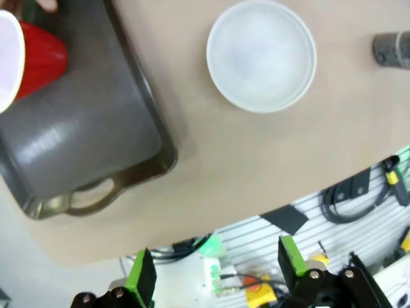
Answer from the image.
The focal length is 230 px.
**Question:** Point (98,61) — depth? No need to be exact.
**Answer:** 233 mm.

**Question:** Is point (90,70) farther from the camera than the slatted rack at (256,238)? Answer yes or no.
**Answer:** No.

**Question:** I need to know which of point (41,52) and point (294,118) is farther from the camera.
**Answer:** Point (294,118).

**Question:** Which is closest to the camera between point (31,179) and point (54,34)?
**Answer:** Point (54,34).

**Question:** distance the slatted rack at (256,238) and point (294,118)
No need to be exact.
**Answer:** 384 mm.

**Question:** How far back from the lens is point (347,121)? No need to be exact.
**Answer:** 283 mm.

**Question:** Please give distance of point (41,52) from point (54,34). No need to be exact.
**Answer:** 72 mm.

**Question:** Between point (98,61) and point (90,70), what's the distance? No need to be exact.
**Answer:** 14 mm.

